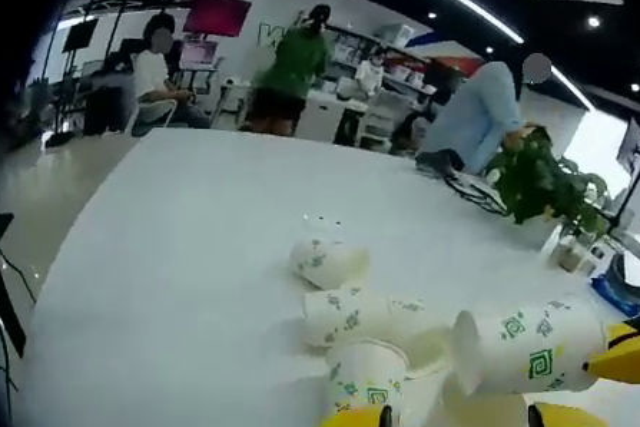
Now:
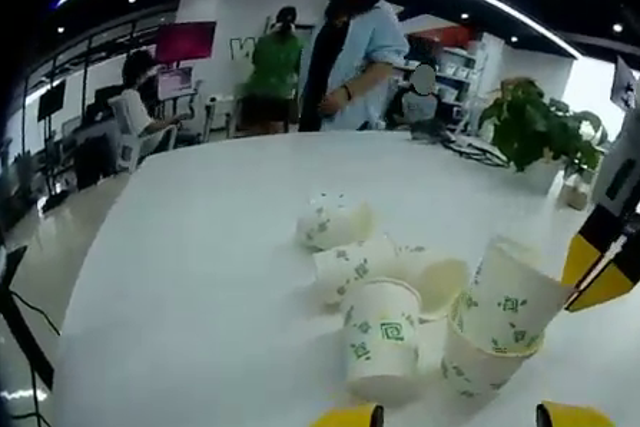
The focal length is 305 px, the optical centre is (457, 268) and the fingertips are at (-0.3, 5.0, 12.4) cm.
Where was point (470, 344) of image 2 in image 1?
[451, 418]
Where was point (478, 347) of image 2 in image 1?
[459, 423]
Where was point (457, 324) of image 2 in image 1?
[440, 394]
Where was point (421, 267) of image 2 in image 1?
[413, 330]
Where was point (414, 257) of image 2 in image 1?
[406, 315]
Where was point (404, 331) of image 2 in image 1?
[390, 398]
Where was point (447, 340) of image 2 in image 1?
[429, 410]
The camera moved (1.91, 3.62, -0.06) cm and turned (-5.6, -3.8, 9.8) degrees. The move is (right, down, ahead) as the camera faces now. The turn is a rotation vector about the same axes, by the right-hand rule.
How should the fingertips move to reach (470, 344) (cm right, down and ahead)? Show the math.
Match in image 1: (451, 418)
Lens distortion: too large to triangulate
Depth by eye ≈ 19.8 cm
Right of the camera = (x − centre x) × depth ÷ focal length = (470 − 457) × 19.8 ÷ 305 = 0.8 cm
Down from the camera = (y − centre y) × depth ÷ focal length = (344 − 268) × 19.8 ÷ 305 = 4.9 cm
From the fingertips = (right, down, depth) − fingertips = (0.8, 4.9, 19.8) − (-0.3, 5.0, 12.4) = (1.1, -0.1, 7.4) cm
Would closing now pinch that exact spot? no
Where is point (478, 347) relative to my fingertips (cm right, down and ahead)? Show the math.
Match in image 1: (459, 423)
Lens distortion: too large to triangulate
Depth by eye ≈ 19.5 cm
Right of the camera ≈ 1.4 cm
Down from the camera ≈ 5.2 cm
From the fingertips = (right, down, depth) − fingertips = (1.4, 5.2, 19.5) − (-0.3, 5.0, 12.4) = (1.7, 0.2, 7.1) cm
Would closing now pinch that exact spot? no
